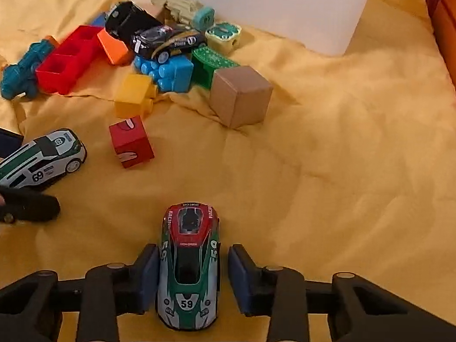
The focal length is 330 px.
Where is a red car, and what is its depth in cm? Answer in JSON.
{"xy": [188, 267], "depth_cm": 13.5}
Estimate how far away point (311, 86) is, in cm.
23.5
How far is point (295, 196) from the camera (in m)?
0.18
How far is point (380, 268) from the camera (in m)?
0.15
